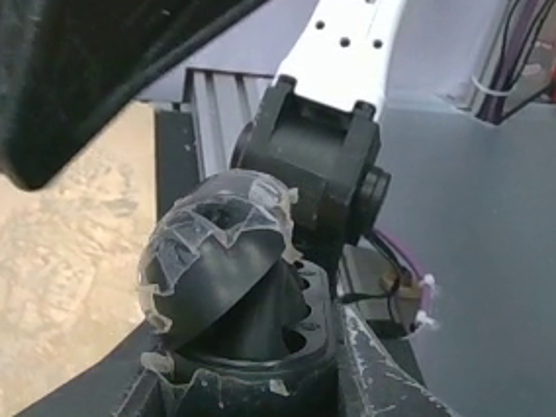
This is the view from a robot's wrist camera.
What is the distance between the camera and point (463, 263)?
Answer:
Maybe 0.58 m.
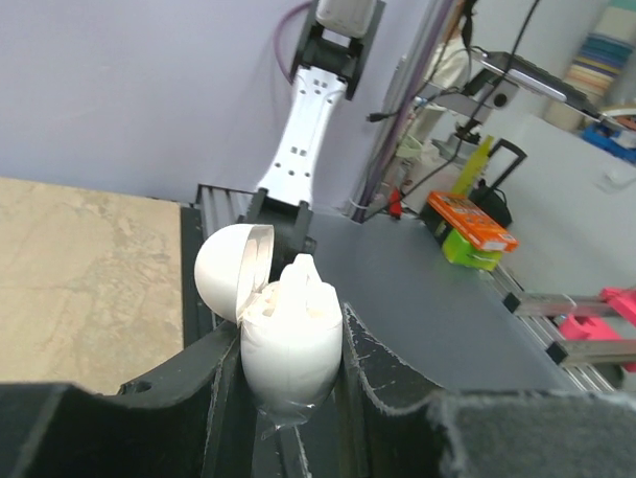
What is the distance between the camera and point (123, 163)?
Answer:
Maybe 0.66 m.
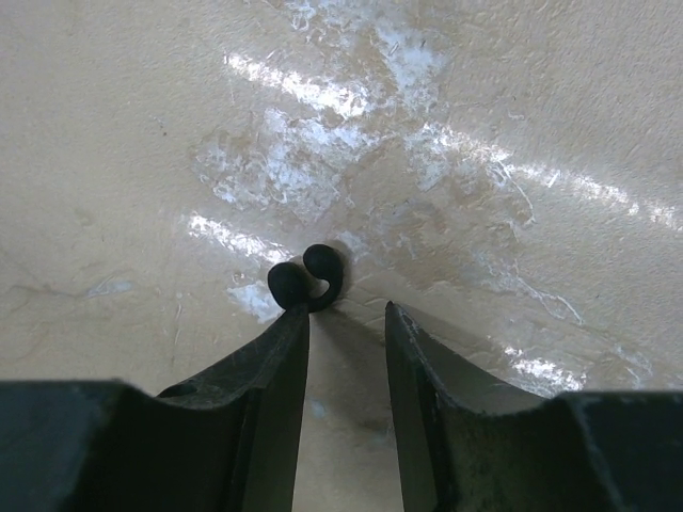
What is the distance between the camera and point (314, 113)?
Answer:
Maybe 0.15 m.
